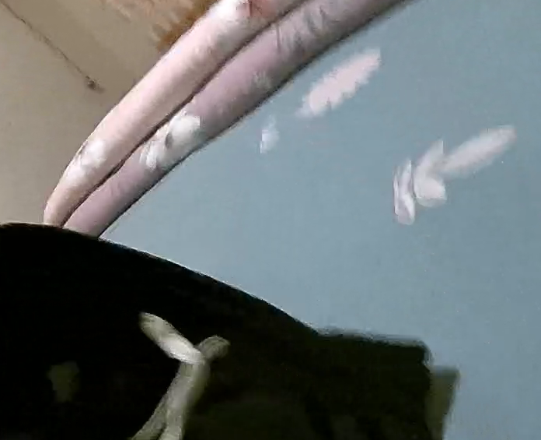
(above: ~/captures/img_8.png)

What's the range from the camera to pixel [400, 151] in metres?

0.5 meters.

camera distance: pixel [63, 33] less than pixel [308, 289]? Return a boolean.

False

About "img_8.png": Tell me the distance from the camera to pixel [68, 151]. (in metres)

2.5 meters.

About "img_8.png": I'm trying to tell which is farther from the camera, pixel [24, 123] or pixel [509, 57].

Pixel [24, 123].

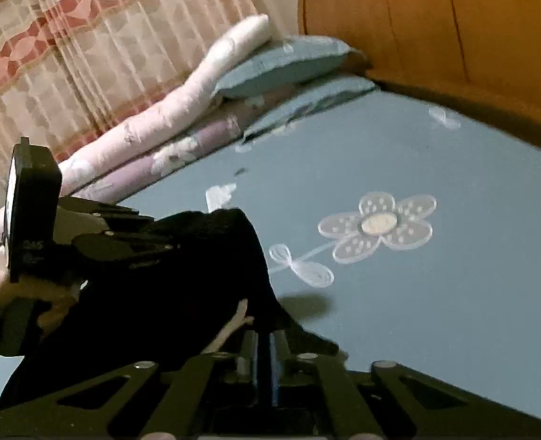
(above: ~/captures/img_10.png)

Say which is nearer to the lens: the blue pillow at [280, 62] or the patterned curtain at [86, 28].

The blue pillow.

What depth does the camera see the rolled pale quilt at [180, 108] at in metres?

1.0 meters.

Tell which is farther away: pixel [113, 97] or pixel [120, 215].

Pixel [113, 97].

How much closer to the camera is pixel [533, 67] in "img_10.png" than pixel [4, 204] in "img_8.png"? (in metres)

1.8 meters.

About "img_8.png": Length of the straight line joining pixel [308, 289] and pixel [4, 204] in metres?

2.1 meters.

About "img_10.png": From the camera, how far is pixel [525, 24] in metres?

0.4 meters.

